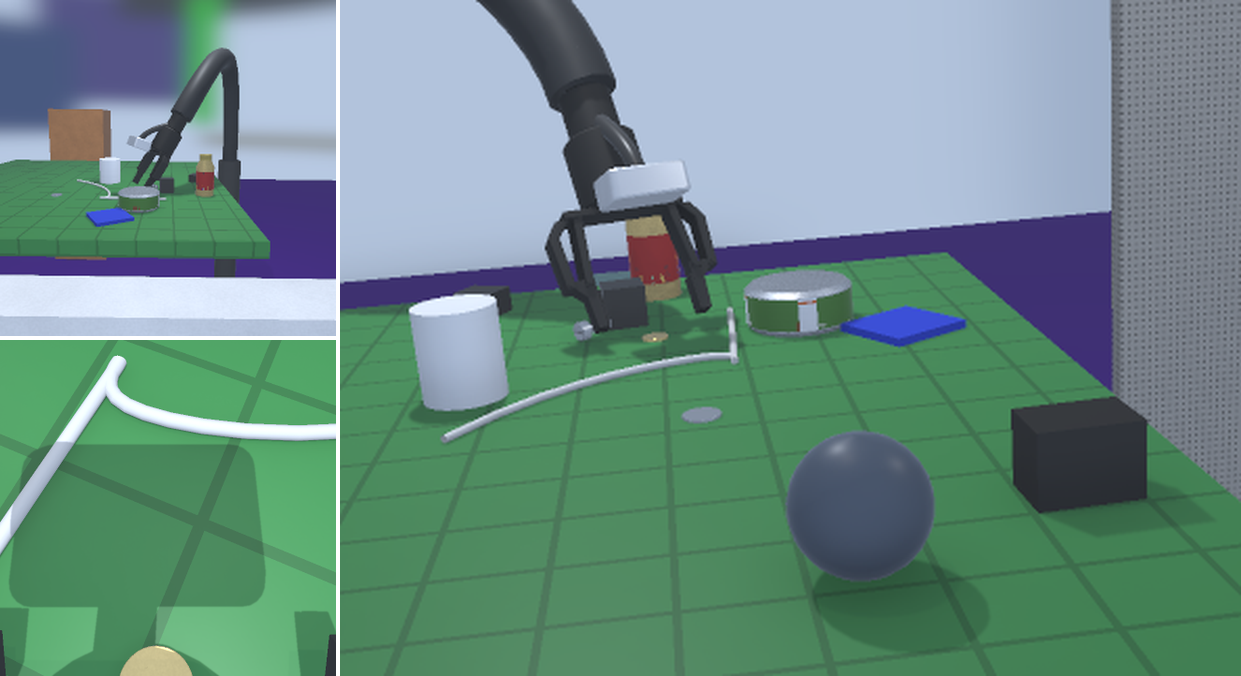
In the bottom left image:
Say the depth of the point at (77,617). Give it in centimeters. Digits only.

10.4

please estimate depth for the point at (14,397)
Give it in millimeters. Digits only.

127

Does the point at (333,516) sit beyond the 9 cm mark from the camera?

Yep

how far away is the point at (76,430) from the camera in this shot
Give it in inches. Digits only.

4.7

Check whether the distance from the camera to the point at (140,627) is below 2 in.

Nope

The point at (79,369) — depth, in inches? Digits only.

5.2

